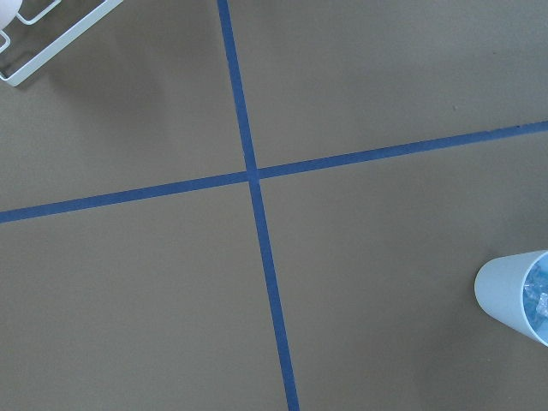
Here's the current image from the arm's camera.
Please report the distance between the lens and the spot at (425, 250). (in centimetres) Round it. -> 37
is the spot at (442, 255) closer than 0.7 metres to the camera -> yep
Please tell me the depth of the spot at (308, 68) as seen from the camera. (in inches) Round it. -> 15
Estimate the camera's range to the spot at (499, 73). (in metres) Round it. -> 0.39
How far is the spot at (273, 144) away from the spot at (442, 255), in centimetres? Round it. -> 19
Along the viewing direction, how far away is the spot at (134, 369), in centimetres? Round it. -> 35
